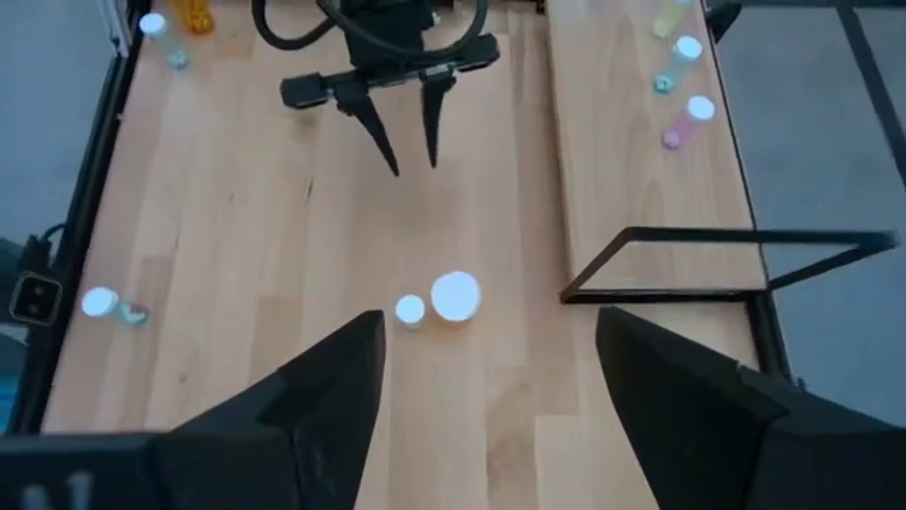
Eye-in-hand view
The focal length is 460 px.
Input: Someone behind the camera has a finger on the white cap located at (455, 289). Should I tell them to slide it left or right to reach the yellow bottle located at (668, 20)?
Output: right
Input: If the yellow bottle located at (668, 20) is nudged a bit to the left in the camera view, does the horizontal gap between it and the white cap located at (455, 289) shrink?
Output: yes
